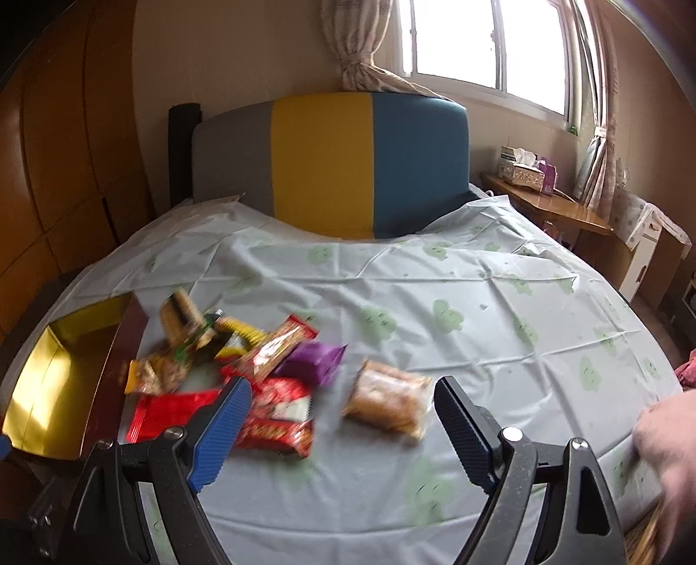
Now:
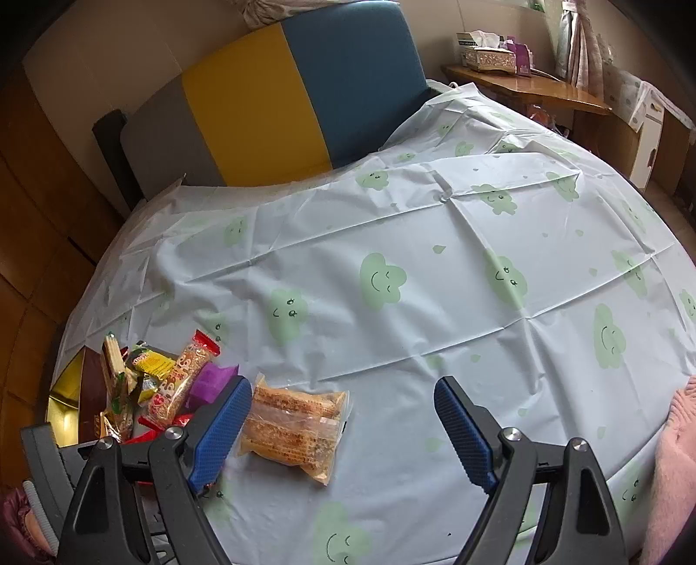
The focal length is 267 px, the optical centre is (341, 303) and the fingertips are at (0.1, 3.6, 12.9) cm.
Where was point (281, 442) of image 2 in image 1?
[389, 402]
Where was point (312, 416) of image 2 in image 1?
[414, 386]
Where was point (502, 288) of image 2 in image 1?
[523, 335]
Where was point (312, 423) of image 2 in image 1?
[414, 390]
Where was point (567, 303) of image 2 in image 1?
[562, 351]
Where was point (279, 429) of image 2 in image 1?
[388, 391]
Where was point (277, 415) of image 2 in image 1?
[387, 381]
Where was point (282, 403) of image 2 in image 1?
[389, 374]
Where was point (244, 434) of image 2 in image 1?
[357, 394]
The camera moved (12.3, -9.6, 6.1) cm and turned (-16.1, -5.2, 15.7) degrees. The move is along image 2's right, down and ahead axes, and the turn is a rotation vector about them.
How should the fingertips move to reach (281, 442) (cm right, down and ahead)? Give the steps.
Same point in image 1: (389, 402)
Lens distortion: too large to triangulate
Depth by eye: about 17.5 cm
Right of the camera: about -4.4 cm
Down from the camera: about 10.3 cm
Offset = (right, down, depth) - fingertips = (-4.4, 10.3, 17.5) - (0.1, 3.6, 12.9) = (-4.5, 6.7, 4.6) cm
Would closing now pinch that exact spot? no
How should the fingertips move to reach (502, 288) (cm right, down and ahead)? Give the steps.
Same point in image 1: (523, 335)
Lens distortion: significant, but it mostly cancels in the depth
Corrected for the turn = (523, 335) rotated by (16.1, 5.2, -15.7) degrees = (559, 200)
Disparity in y = 200 - 288 = -88 px
Pixels from centre = 200 - 303 = -103 px
Depth = (focal length * move down - pixels from centre * move ahead) / disparity = (267 * (-9.6) - (-103) * 6.1) / (-88) = (-2563.2 - (-628.3)) / (-88) = -1934.9 / (-88) = 22.0 cm
Right of the camera: about 15.3 cm
Down from the camera: about -1.4 cm
Offset = (right, down, depth) - fingertips = (15.3, -1.4, 22.0) - (0.1, 3.6, 12.9) = (15.2, -5.0, 9.1) cm
Would closing now pinch that exact spot? no
